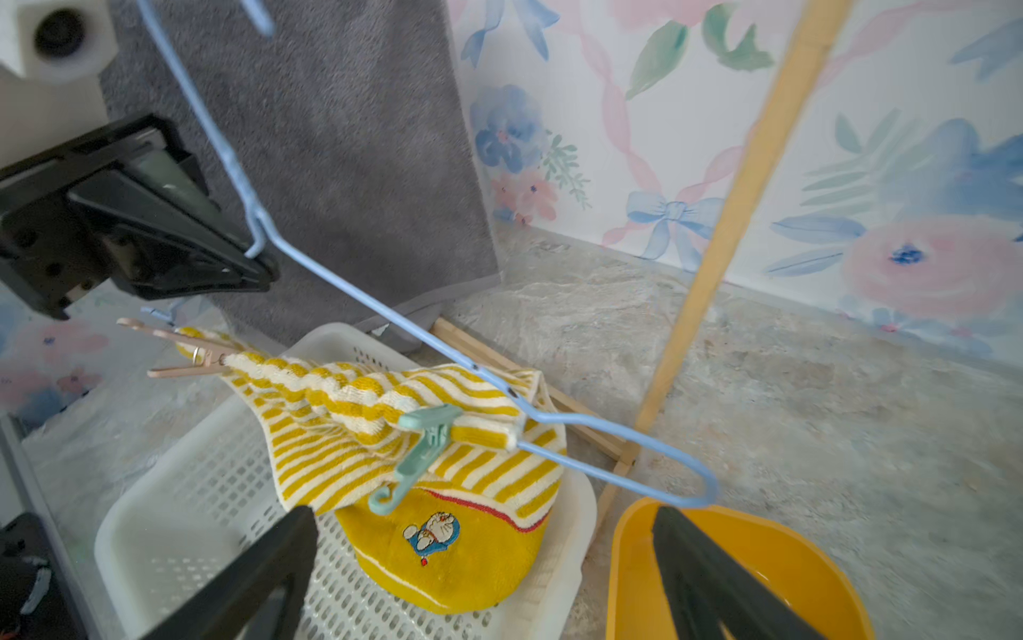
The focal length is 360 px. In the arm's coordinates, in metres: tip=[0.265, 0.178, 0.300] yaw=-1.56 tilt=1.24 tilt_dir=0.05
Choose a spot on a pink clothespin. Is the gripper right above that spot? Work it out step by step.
Pink clothespin: at (213, 349)
Spot straight below the gripper: below the picture
Error right in the picture ≈ -0.212 m
Error up in the picture ≈ 0.137 m
Picture right, in the arm's axes = (cos(yaw), sin(yaw)) = (cos(-1.56), sin(-1.56)) = (0.011, -1.000)
Picture up, in the arm's axes = (-sin(yaw), cos(yaw)) = (1.000, 0.011)
Move = error right × picture right + error up × picture up = -0.212 × (0.011, -1.000) + 0.137 × (1.000, 0.011) = (0.135, 0.214) m
Goal = tip + move = (0.265, 0.178) + (0.135, 0.214) = (0.400, 0.392) m
Length of the move = √(0.135² + 0.214²) = 0.253 m
Lined up (within 0.02 m)? 0.253 ≥ 0.02, so no
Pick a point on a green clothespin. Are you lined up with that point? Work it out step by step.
Green clothespin: at (423, 450)
Spot straight below the gripper: below the picture
Error right in the picture ≈ -0.043 m
Error up in the picture ≈ 0.056 m
Picture right, in the arm's axes = (cos(yaw), sin(yaw)) = (cos(-1.56), sin(-1.56)) = (0.011, -1.000)
Picture up, in the arm's axes = (-sin(yaw), cos(yaw)) = (1.000, 0.011)
Move = error right × picture right + error up × picture up = -0.043 × (0.011, -1.000) + 0.056 × (1.000, 0.011) = (0.056, 0.044) m
Goal = tip + move = (0.265, 0.178) + (0.056, 0.044) = (0.321, 0.222) m
Length of the move = √(0.056² + 0.044²) = 0.071 m
Lined up (within 0.02 m)? 0.071 ≥ 0.02, so no
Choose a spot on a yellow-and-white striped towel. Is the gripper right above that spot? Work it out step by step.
Yellow-and-white striped towel: at (344, 444)
Spot straight below the gripper: below the picture
Error right in the picture ≈ -0.101 m
Error up in the picture ≈ 0.074 m
Picture right, in the arm's axes = (cos(yaw), sin(yaw)) = (cos(-1.56), sin(-1.56)) = (0.011, -1.000)
Picture up, in the arm's axes = (-sin(yaw), cos(yaw)) = (1.000, 0.011)
Move = error right × picture right + error up × picture up = -0.101 × (0.011, -1.000) + 0.074 × (1.000, 0.011) = (0.073, 0.102) m
Goal = tip + move = (0.265, 0.178) + (0.073, 0.102) = (0.338, 0.280) m
Length of the move = √(0.073² + 0.102²) = 0.125 m
Lined up (within 0.02 m)? 0.125 ≥ 0.02, so no
